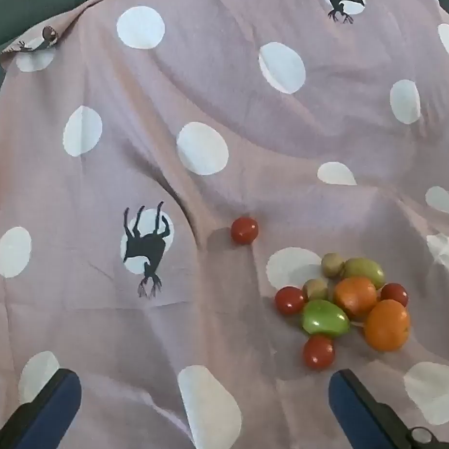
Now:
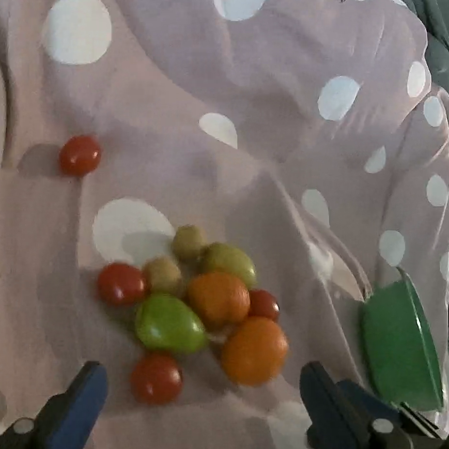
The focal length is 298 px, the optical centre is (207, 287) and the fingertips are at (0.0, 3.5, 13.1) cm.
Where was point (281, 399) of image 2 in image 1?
[418, 361]
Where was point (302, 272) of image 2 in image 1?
[426, 261]
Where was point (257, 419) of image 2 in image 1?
[396, 376]
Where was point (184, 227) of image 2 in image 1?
[326, 255]
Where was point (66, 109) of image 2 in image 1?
[224, 205]
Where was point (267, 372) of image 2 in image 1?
[397, 339]
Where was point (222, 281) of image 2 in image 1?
[352, 282]
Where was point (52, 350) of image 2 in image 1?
[253, 348]
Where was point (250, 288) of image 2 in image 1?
[376, 283]
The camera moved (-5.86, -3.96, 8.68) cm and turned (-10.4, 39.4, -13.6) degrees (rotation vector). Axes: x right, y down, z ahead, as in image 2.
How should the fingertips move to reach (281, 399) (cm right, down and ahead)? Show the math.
Same point in image 1: (418, 361)
Lens distortion: too large to triangulate
Estimated depth ~ 20.1 cm
Right of the camera ~ 5.4 cm
Down from the camera ~ 8.1 cm
Offset = (right, down, depth) - fingertips = (5.4, 8.1, 20.1) - (0.0, 3.5, 13.1) = (5.4, 4.6, 7.0) cm
Between the fingers? no
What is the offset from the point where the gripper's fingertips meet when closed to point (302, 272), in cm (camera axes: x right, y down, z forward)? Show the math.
Same point in image 1: (426, 261)
Lens distortion: too large to triangulate
Estimated depth ~ 26.8 cm
Right of the camera ~ 8.8 cm
Down from the camera ~ -1.4 cm
Offset = (right, down, depth) - fingertips = (8.8, -1.4, 26.8) - (0.0, 3.5, 13.1) = (8.8, -4.9, 13.7) cm
Between the fingers? no
